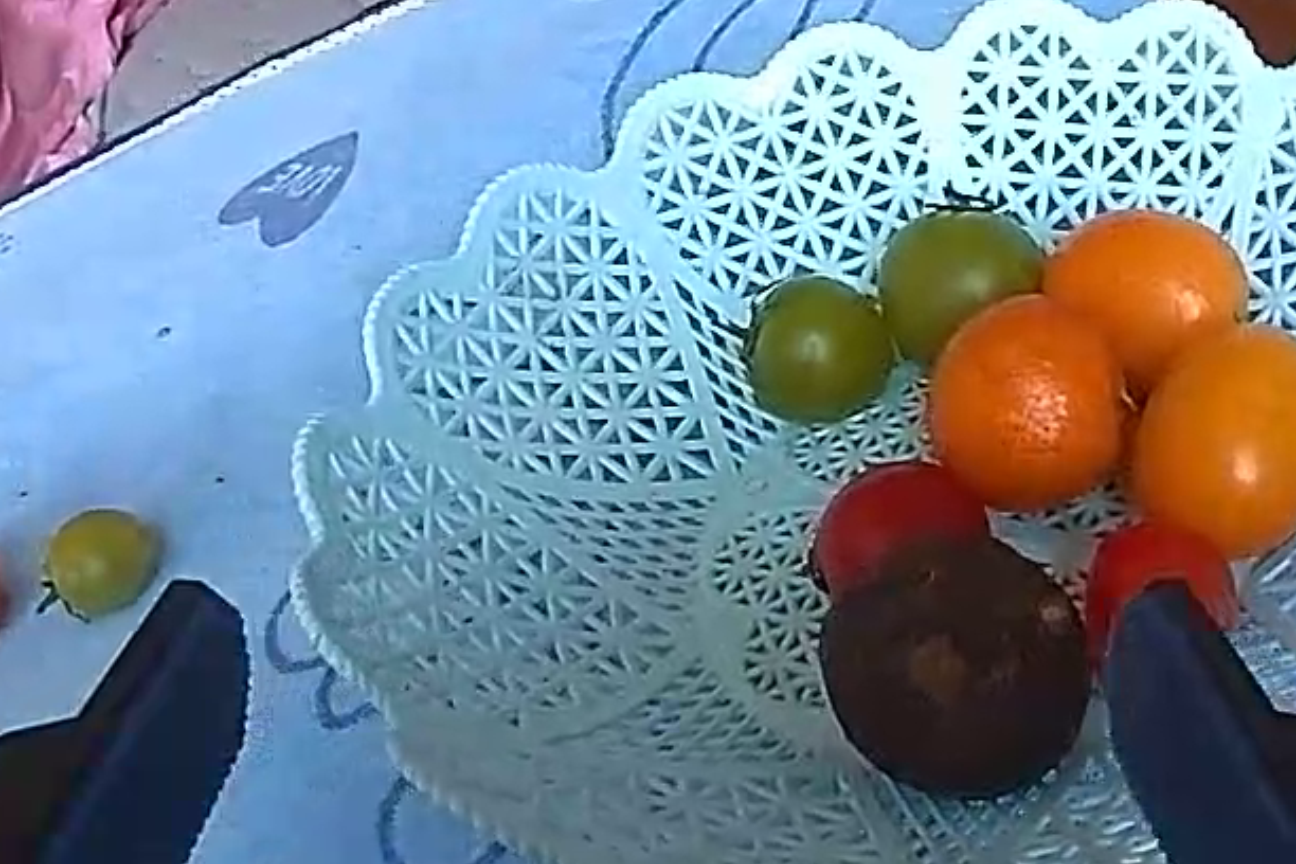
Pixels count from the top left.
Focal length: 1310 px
[request] To bring the white lattice basket at (555,528) to the green tomato at (814,335), is the motion to the right or to the left in the image?
[reply] right
[request] Keeping the white lattice basket at (555,528) where it is, which way must the dark brown fruit at (956,670) be moved to reach it, right or left?
[reply] left
[request] Judging by depth from the camera, is the dark brown fruit at (956,670) closer or farther than the green tomato at (814,335)?
[reply] closer
[request] Is the width of the green tomato at (814,335) greater than 0.07 m?
[reply] No
[request] Which way, up or down in the image, would the green tomato at (814,335) have to slide to end up at the dark brown fruit at (956,670)?
[reply] down
